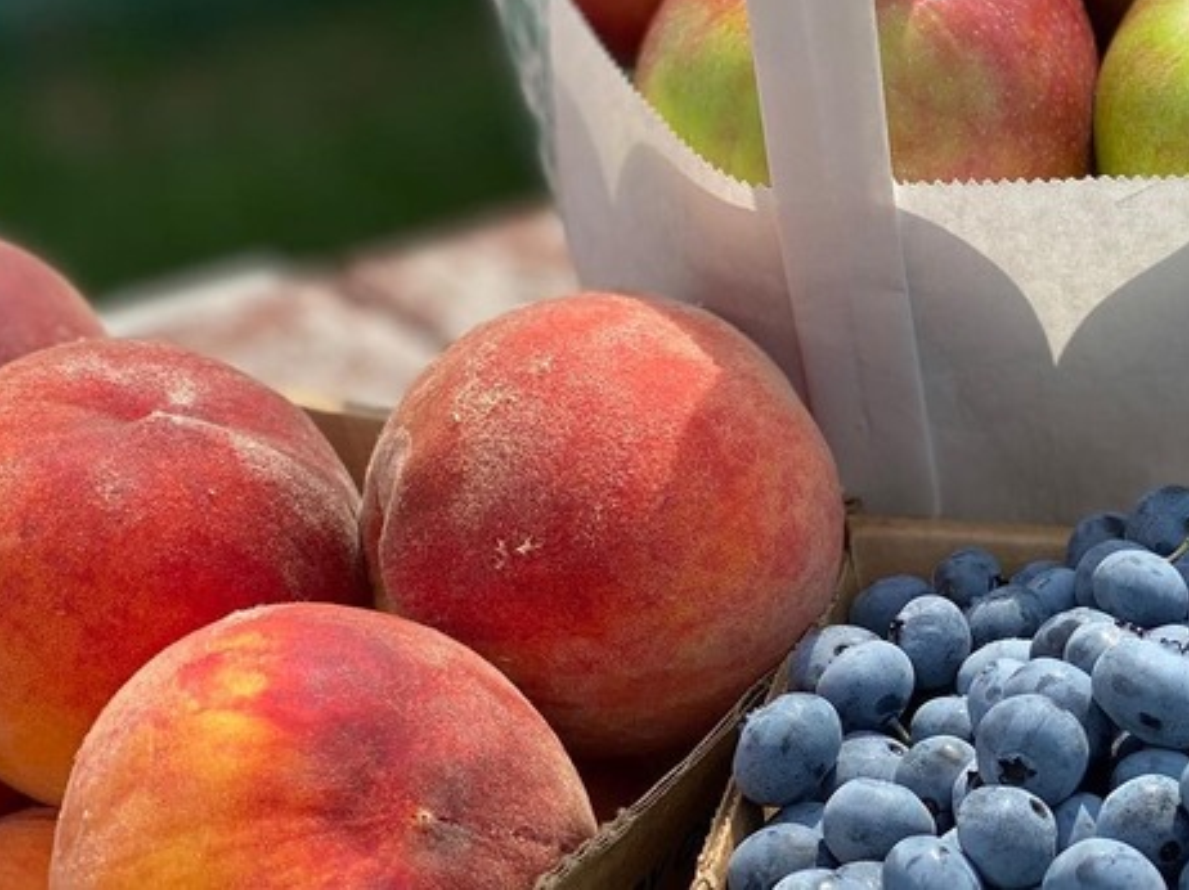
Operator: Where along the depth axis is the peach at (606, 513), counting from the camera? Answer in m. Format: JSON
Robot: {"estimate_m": 0.473}
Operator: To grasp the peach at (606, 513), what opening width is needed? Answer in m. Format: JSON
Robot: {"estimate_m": 0.070}
